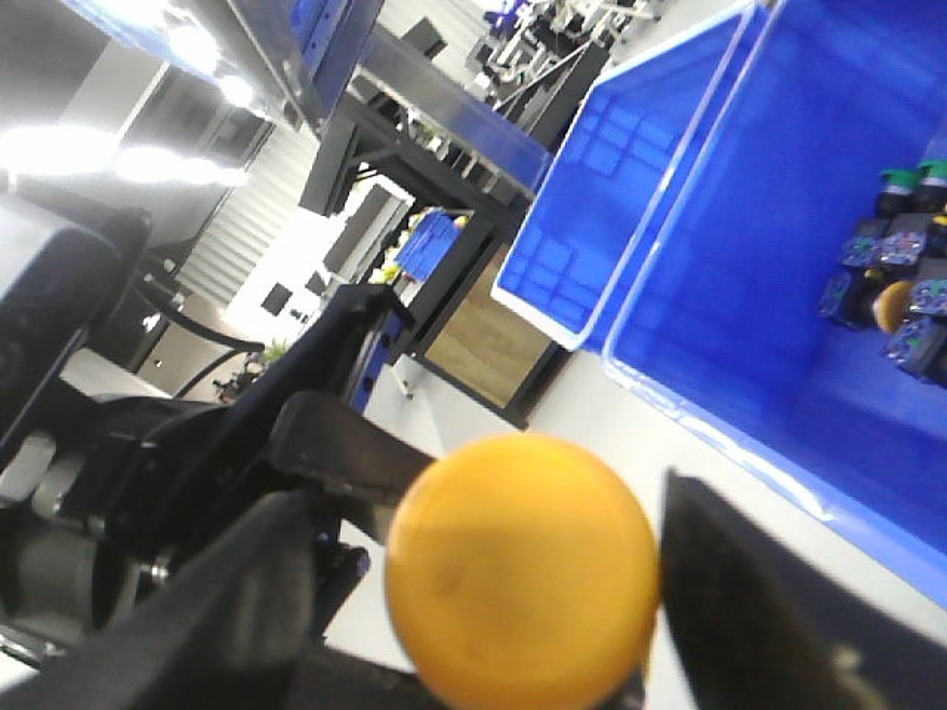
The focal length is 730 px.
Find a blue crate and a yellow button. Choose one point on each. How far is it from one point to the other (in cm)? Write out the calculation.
Blue crate: pixel (639, 132), depth: about 97.4 cm
Yellow button: pixel (521, 570), depth: about 10.0 cm
Offset across the image: about 37.7 cm
Depth offset = 97.4 - 10.0 = 87.4 cm
Straight-line distance = sqrt(offset across the image^2 + depth offset^2) = sqrt(37.7^2 + 87.4^2) = 95.2 cm
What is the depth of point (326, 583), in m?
0.167
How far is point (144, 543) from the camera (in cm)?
16.1
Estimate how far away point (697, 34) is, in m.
0.680
